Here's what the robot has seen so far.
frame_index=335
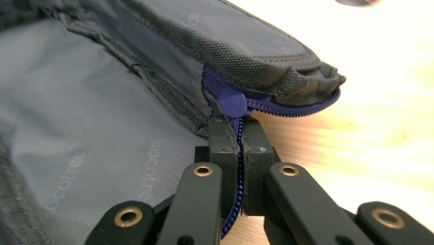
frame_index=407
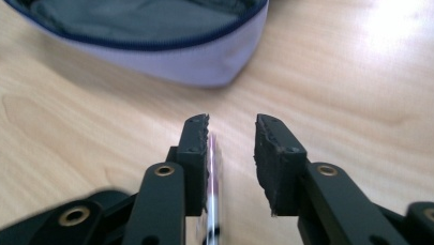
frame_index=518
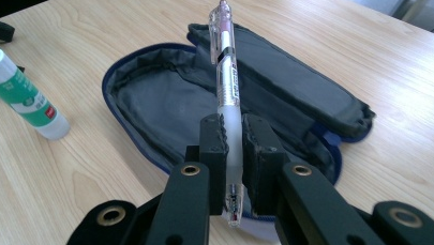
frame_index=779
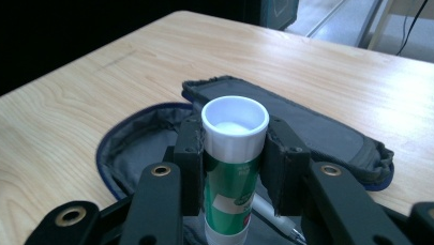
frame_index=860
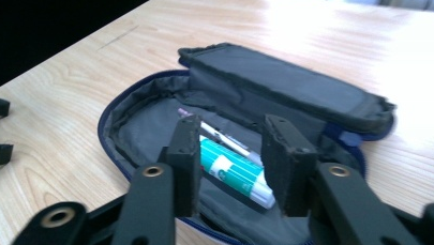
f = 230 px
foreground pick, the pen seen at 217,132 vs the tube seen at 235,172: the tube
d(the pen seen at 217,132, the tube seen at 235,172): 53 mm
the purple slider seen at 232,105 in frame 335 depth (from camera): 98 mm
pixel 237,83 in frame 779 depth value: 299 mm
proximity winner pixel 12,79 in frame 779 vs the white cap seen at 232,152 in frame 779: the white cap seen at 232,152 in frame 779
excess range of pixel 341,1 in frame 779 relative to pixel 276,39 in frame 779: 1751 mm
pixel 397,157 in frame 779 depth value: 232 mm
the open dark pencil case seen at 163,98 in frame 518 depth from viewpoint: 250 mm
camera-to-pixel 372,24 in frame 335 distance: 215 mm
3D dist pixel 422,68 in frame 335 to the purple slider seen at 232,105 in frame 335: 180 mm
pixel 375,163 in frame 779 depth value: 192 mm
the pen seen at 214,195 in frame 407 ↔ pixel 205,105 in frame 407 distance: 63 mm
